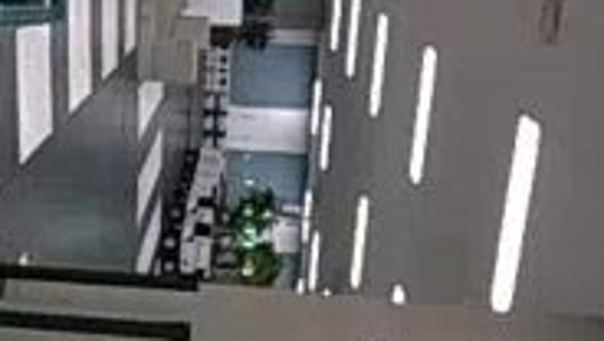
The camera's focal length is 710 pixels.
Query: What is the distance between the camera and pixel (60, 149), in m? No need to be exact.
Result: Pixel (60, 149) sits about 3.88 meters away.
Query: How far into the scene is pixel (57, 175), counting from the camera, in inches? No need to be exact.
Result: Roughly 152 inches.
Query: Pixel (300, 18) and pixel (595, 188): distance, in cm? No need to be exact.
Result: Roughly 814 centimeters in a straight line.
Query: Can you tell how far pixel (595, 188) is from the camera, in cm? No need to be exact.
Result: Looks like 366 centimeters.
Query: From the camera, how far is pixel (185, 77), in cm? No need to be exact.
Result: Pixel (185, 77) sits about 673 centimeters away.
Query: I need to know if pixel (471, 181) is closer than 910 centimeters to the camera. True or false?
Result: True.
